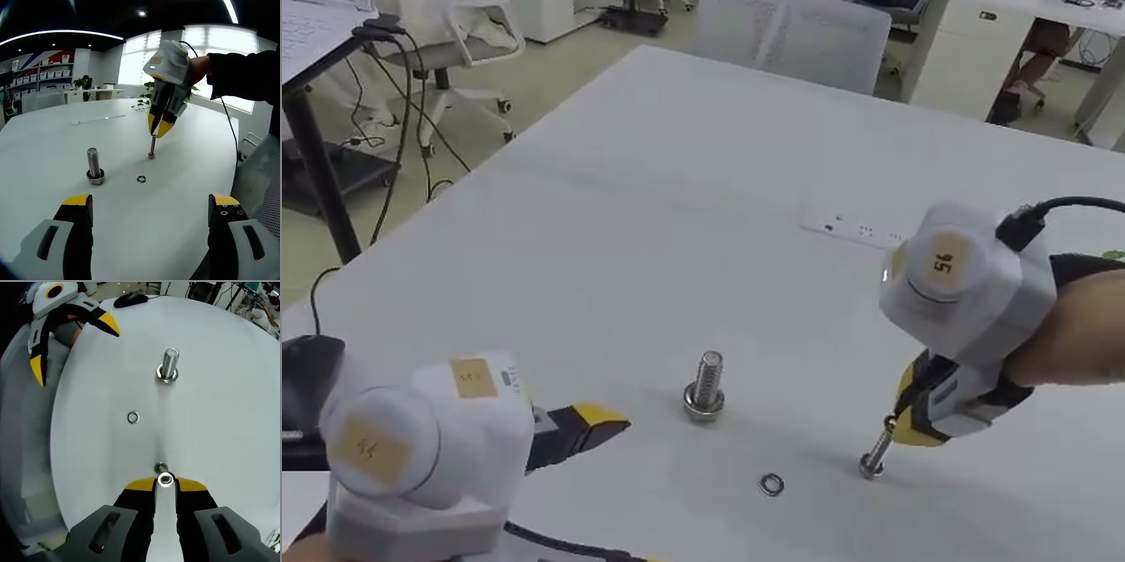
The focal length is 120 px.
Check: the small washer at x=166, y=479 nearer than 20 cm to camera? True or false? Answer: True.
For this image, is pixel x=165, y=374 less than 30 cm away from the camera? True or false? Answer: True.
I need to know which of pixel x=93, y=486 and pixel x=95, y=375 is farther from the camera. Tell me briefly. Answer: My answer is pixel x=95, y=375.
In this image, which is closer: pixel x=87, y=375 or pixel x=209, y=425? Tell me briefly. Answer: It looks like pixel x=209, y=425 is nearer.
